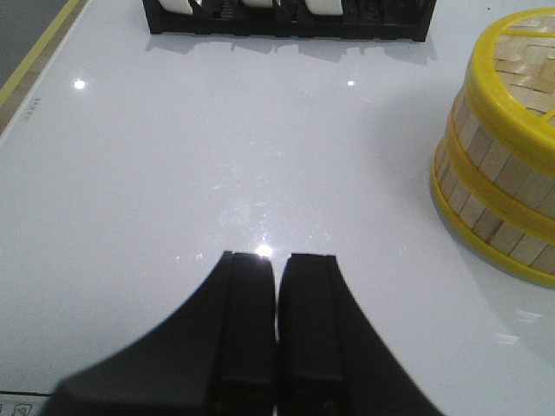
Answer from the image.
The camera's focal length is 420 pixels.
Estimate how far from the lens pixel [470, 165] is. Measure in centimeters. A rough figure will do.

36

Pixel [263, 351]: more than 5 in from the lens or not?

No.

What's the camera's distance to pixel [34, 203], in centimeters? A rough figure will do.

43

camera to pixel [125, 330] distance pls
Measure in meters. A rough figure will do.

0.35

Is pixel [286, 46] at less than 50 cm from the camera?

No.

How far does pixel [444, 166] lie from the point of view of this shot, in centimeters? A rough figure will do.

41

